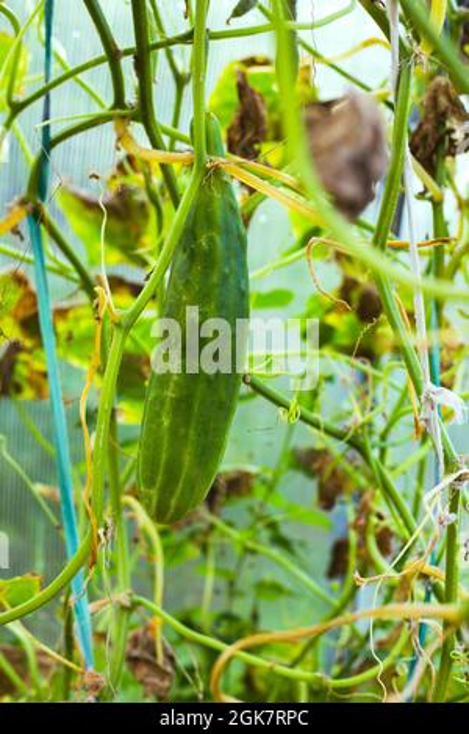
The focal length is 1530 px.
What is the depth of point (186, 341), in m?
0.812
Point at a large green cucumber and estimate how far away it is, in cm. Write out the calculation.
Pixel: (200, 394)
Opposite edges: (172, 522), (216, 122)
Size in pixels = √((216 − 172)² + (522 − 122)²) = 402 px
Actual size ≈ 21.7 cm
Distance from the camera = focal length × actual size ÷ size in pixels = 1530 × 21.7 ÷ 402 = 82.6 cm
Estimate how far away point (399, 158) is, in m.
0.789
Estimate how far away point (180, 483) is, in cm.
82.9
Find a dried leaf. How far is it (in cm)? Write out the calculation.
Pixel: (347, 149)
Opposite edges: (341, 99), (357, 216)
Size in pixels = √((357 − 341)² + (216 − 99)²) = 118 px
Actual size ≈ 5.4 cm
Distance from the camera = focal length × actual size ÷ size in pixels = 1530 × 5.4 ÷ 118 = 70.0 cm
